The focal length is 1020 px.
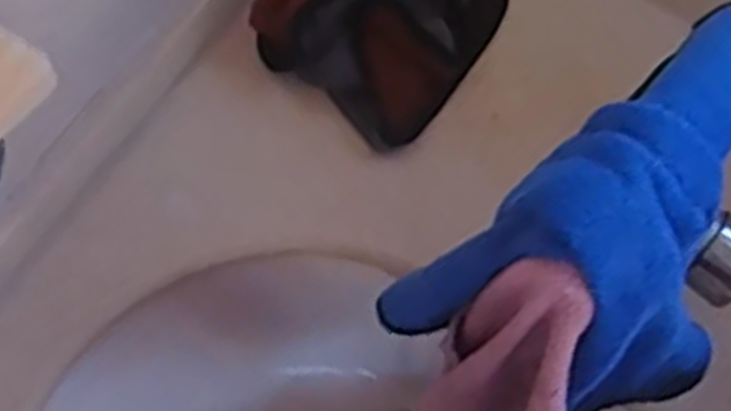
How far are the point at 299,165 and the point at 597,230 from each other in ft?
1.102

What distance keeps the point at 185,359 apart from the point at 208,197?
110 mm

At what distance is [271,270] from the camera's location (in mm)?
637

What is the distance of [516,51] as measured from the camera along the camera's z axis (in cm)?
65.4

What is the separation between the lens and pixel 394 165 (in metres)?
0.629

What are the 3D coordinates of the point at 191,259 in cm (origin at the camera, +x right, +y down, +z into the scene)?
(-10.4, 3.2, 61.2)

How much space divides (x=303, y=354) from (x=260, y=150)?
15.3 centimetres

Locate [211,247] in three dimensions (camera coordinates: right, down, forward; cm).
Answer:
(-9.3, 2.5, 61.5)

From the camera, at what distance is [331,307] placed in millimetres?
682

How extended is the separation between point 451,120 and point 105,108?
211 mm

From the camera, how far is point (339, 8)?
2.061 ft

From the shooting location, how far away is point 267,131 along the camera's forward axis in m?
0.634

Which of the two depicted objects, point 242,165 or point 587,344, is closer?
point 587,344

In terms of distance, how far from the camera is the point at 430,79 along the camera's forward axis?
62.7cm

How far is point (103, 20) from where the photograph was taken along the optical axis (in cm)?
55.0

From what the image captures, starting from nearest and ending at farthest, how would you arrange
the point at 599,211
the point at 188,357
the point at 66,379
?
the point at 599,211
the point at 66,379
the point at 188,357

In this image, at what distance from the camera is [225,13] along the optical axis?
654 millimetres

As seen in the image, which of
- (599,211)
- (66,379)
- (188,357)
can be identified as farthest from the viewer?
(188,357)

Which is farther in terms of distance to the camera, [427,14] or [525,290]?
[427,14]

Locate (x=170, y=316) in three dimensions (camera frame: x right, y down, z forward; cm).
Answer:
(-12.0, 6.8, 62.9)

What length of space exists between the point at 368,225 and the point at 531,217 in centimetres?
30.2

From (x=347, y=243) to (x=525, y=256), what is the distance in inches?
12.00
